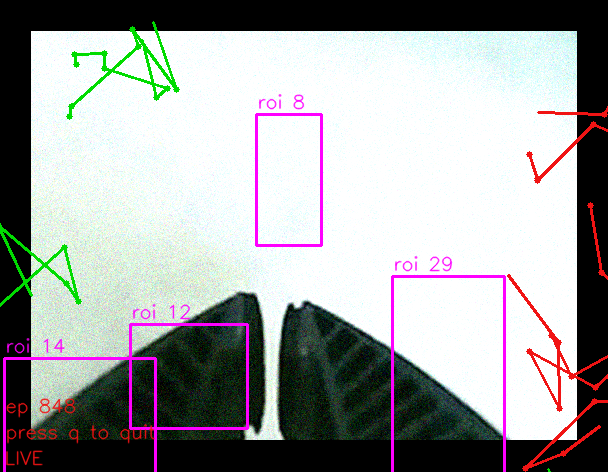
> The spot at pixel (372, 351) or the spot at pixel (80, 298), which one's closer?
the spot at pixel (372, 351)
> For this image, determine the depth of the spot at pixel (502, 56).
around 191 mm
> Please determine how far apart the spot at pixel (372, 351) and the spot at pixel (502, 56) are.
around 91 mm
